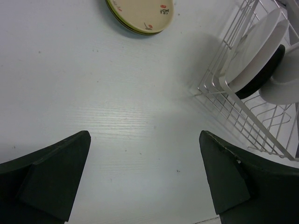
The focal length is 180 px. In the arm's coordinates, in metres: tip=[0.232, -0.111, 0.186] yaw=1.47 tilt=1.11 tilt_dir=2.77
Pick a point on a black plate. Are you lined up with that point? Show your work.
Black plate: pixel (262, 76)
Going straight down, the gripper lands at: (96, 139)
Error right in the picture ~ 0.300 m
Error up in the picture ~ 0.124 m
Picture right, in the arm's axes = (cos(yaw), sin(yaw)) = (cos(1.47), sin(1.47)) = (0.101, 0.995)
Picture up, in the arm's axes = (-sin(yaw), cos(yaw)) = (-0.995, 0.101)
Move = error right * picture right + error up * picture up = 0.300 * (0.101, 0.995) + 0.124 * (-0.995, 0.101) = (-0.093, 0.311) m
Goal = tip + move = (0.232, -0.111) + (-0.093, 0.311) = (0.139, 0.200) m
Distance to move = sqrt((-0.093)**2 + 0.311**2) = 0.325 m
Lined up (within 0.02 m)? 0.325 >= 0.02, so no
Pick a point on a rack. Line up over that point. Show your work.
Rack: pixel (243, 119)
Going straight down, the gripper lands at: (96, 139)
Error right in the picture ~ 0.392 m
Error up in the picture ~ 0.055 m
Picture right, in the arm's axes = (cos(yaw), sin(yaw)) = (cos(1.47), sin(1.47)) = (0.101, 0.995)
Picture up, in the arm's axes = (-sin(yaw), cos(yaw)) = (-0.995, 0.101)
Move = error right * picture right + error up * picture up = 0.392 * (0.101, 0.995) + 0.055 * (-0.995, 0.101) = (-0.015, 0.396) m
Goal = tip + move = (0.232, -0.111) + (-0.015, 0.396) = (0.217, 0.285) m
Distance to move = sqrt((-0.015)**2 + 0.396**2) = 0.396 m
Lined up before moving (within 0.02 m)? 0.396 >= 0.02, so no
